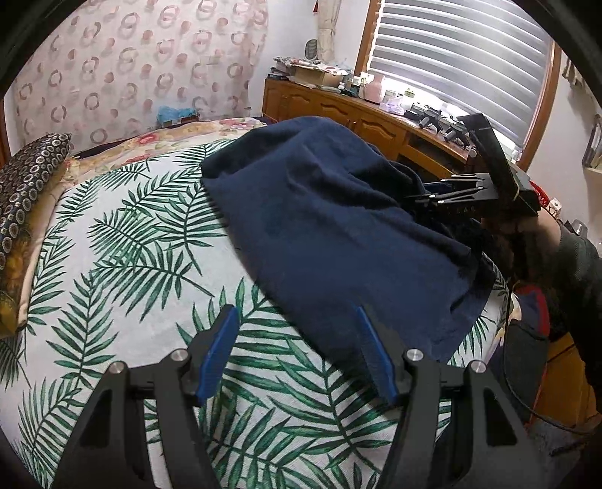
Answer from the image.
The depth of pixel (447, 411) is 11.2 cm.
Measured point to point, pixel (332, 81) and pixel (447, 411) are 191.2 cm apart.
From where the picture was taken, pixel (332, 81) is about 140.4 cm away.
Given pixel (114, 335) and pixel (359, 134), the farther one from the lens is pixel (359, 134).
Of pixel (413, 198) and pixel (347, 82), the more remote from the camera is pixel (347, 82).
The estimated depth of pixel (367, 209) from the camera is 22.9 cm.
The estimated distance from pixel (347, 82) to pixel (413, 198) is 178.4 cm.
